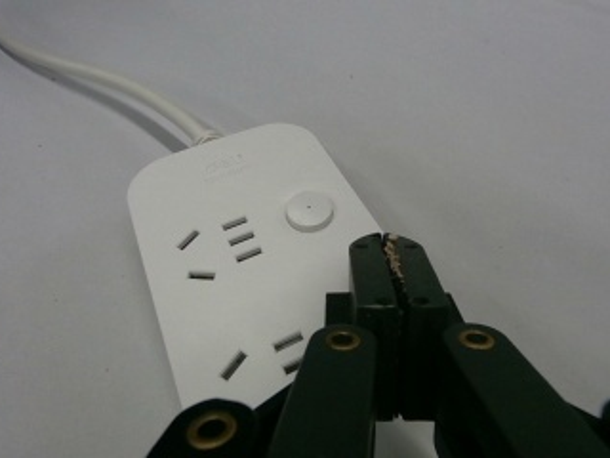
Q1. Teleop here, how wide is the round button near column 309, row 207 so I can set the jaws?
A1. 14 millimetres

